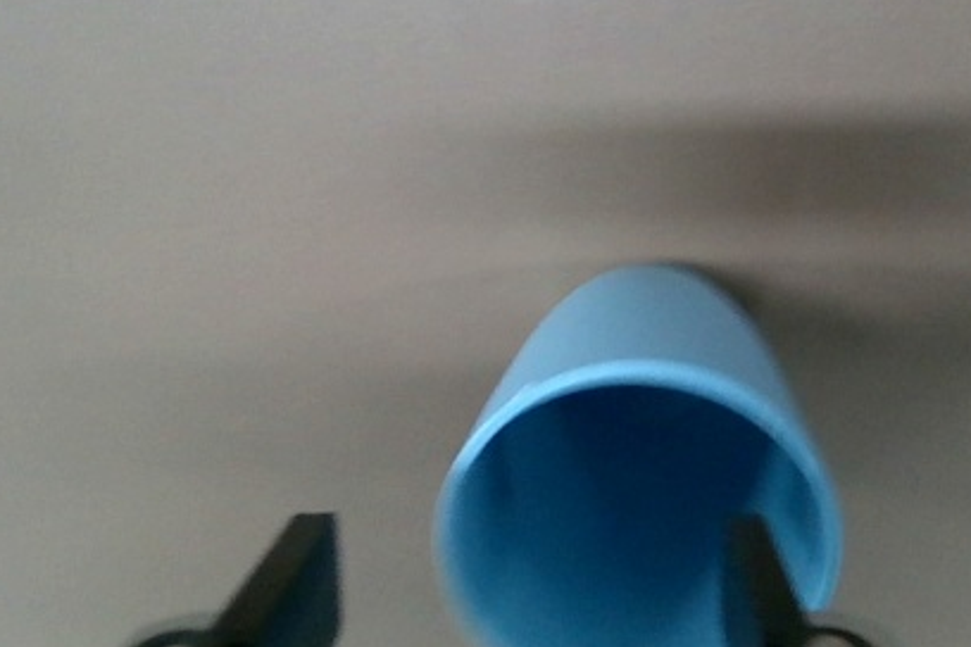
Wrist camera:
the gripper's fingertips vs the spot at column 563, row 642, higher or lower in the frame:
higher
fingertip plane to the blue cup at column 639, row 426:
120 mm
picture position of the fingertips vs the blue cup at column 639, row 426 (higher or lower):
lower
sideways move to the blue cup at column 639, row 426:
27 mm right
